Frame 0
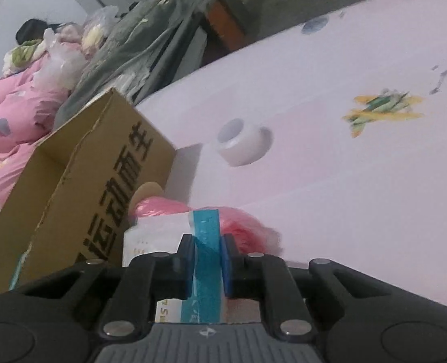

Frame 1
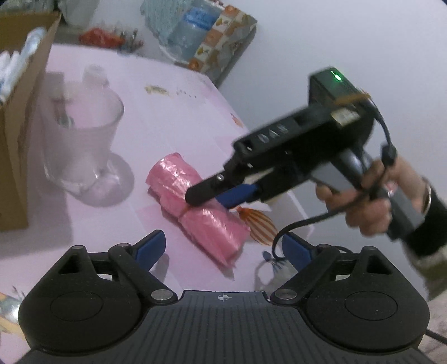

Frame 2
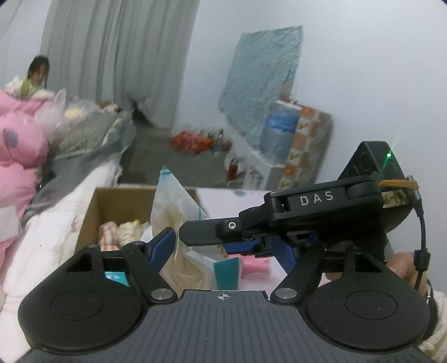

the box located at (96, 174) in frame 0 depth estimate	254mm
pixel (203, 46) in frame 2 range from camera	2113mm
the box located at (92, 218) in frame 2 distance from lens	334mm
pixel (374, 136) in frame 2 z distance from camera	819mm
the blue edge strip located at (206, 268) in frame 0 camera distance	129mm
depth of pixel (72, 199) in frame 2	369mm
